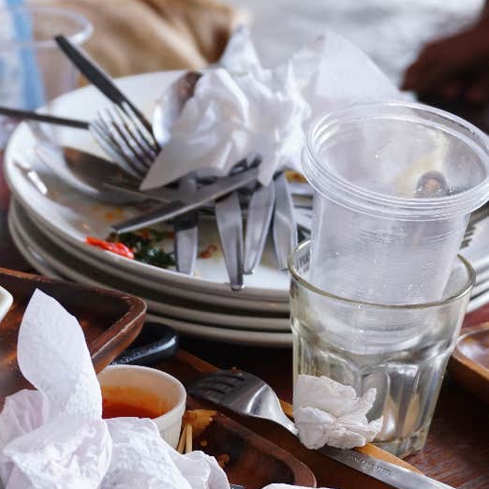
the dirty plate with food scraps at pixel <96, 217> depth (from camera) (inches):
42.7
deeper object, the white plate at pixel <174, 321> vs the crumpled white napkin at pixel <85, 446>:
white plate
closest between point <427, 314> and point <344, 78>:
point <427, 314>
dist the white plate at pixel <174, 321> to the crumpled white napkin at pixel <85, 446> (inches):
8.7
